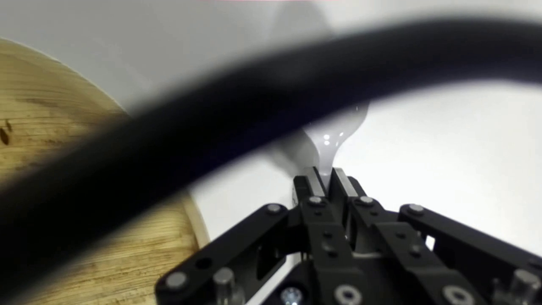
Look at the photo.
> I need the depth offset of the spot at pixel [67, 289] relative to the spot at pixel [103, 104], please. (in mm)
61mm
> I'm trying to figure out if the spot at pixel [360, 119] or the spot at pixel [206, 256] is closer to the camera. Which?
the spot at pixel [206, 256]
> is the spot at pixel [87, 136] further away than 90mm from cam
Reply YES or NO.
YES
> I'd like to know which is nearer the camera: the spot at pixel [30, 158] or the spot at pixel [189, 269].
the spot at pixel [189, 269]
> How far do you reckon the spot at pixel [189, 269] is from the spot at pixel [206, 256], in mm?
7mm
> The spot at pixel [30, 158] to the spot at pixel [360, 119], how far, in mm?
194mm
